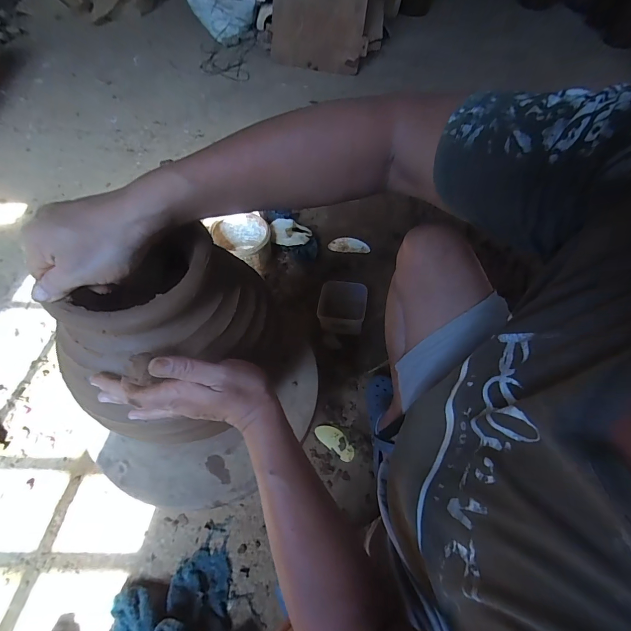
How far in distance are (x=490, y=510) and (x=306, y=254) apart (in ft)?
3.27

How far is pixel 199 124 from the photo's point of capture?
155.8 cm

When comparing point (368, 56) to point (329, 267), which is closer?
point (329, 267)

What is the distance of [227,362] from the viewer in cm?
34.1

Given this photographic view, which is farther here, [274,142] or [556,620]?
[274,142]

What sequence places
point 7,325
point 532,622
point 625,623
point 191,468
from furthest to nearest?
point 7,325 > point 191,468 > point 532,622 > point 625,623

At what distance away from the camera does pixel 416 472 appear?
1.168ft

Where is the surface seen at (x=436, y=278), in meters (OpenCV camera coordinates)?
(0.203, -0.060, 0.570)

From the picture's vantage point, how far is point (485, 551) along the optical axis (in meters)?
0.20

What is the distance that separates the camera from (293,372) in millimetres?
637

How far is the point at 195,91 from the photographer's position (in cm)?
181.3

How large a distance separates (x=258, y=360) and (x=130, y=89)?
5.820 ft

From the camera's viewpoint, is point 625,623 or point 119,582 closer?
point 625,623

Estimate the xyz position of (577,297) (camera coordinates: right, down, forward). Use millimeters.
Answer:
(177, -12, 225)

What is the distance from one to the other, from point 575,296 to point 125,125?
185.6 centimetres

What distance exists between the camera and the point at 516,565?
18.4 cm

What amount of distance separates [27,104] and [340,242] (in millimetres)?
1571

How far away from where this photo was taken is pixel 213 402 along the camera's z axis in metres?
0.33

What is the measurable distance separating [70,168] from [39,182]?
11.7 centimetres

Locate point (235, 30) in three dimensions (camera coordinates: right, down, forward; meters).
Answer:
(-0.446, -1.602, 2.039)

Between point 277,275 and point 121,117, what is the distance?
1143 mm

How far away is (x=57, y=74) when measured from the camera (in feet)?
5.67

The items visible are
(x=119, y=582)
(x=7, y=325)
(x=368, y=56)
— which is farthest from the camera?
(x=368, y=56)
